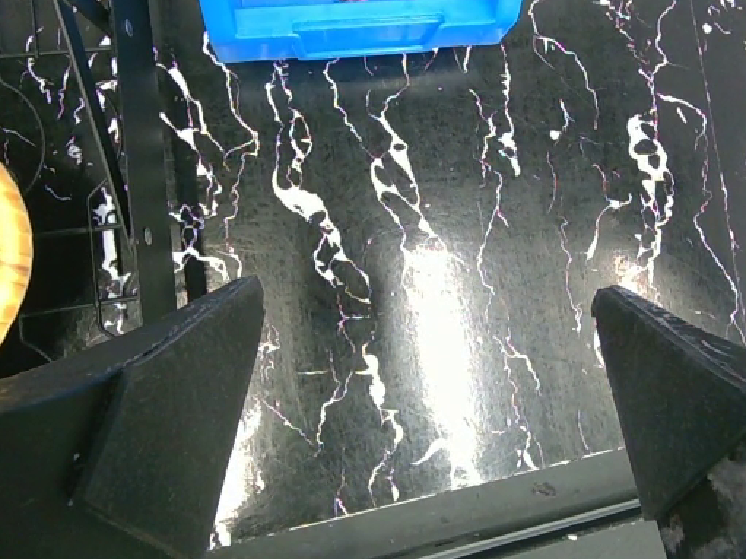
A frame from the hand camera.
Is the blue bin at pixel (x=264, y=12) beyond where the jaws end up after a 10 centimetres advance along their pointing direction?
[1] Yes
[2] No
1
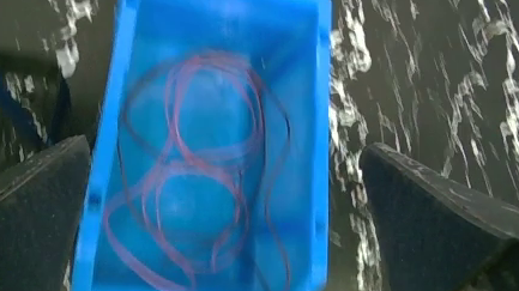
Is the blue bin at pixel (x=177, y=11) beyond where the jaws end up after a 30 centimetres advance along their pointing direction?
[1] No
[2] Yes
1
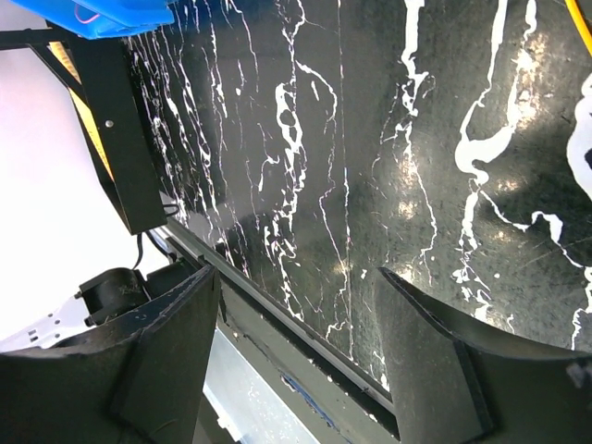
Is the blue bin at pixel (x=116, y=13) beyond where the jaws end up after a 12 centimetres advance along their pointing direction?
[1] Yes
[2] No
1
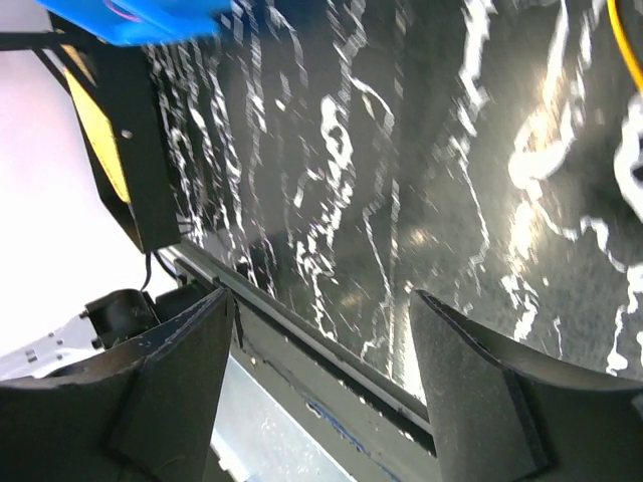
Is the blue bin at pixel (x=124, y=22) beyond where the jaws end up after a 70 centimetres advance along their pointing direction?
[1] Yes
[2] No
2
